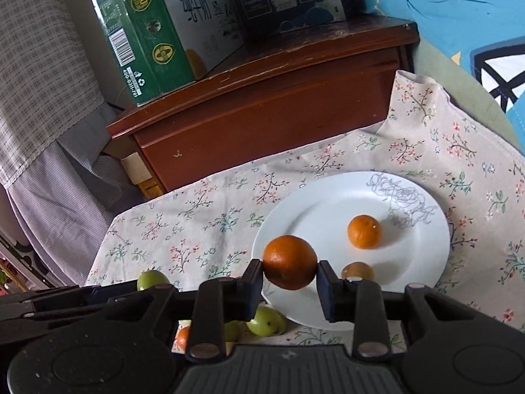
Hit the green carton seen at (169, 23) sideways toward the farthest side edge of the frame. Which way is that, right or left?
Right

If someone denied that the small orange seen at (365, 231) is nearer the camera than the orange fruit seen at (288, 259), would they be right or wrong?
Right

